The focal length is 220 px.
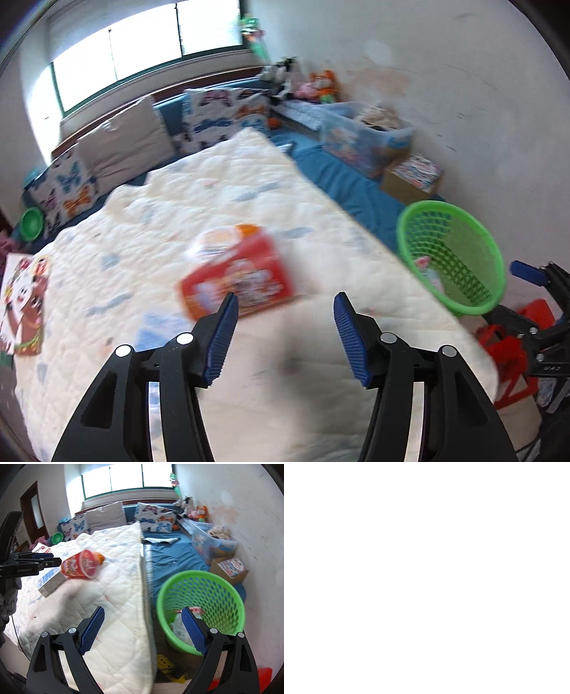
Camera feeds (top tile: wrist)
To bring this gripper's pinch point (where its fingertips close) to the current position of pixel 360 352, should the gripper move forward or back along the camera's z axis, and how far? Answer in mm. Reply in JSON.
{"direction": "back", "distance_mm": 57}

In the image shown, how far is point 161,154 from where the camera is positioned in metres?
1.162

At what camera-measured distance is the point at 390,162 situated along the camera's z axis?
0.849 m

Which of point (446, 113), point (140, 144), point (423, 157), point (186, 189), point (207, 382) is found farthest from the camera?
point (140, 144)

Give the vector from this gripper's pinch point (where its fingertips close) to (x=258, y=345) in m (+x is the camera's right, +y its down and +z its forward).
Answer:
(-0.026, 0.073, 0.077)

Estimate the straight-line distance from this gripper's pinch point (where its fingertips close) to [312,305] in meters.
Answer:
0.115

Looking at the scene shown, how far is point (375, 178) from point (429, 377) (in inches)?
37.69

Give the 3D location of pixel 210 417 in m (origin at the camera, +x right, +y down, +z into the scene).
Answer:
(-0.073, 0.172, 0.155)

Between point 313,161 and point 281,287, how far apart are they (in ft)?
3.083

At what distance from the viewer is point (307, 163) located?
1000mm

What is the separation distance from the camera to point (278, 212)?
336 millimetres

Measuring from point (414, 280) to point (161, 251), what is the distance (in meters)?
0.359

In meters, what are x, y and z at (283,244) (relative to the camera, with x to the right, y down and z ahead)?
(0.000, 0.003, 0.294)

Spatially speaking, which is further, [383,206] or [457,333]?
[383,206]

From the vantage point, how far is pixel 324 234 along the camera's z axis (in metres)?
0.300

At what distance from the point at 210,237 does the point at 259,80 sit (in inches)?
61.96

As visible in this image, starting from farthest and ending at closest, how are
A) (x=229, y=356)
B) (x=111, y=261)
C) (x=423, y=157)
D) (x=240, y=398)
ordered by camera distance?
(x=423, y=157) → (x=111, y=261) → (x=229, y=356) → (x=240, y=398)

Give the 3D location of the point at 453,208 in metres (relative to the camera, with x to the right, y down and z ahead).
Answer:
(0.382, -0.077, 0.382)

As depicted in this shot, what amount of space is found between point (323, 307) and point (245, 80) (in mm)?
1730

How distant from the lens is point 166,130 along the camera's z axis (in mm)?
1136

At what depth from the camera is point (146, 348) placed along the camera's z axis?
0.161 meters

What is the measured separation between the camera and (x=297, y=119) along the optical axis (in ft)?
3.968

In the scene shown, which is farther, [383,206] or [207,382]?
[383,206]

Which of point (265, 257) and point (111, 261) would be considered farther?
point (111, 261)

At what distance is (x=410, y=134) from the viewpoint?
0.779m

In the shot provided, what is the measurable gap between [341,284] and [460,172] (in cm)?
90.4

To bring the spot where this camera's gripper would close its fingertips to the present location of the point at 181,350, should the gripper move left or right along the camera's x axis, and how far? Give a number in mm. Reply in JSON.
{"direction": "left", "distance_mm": 37}
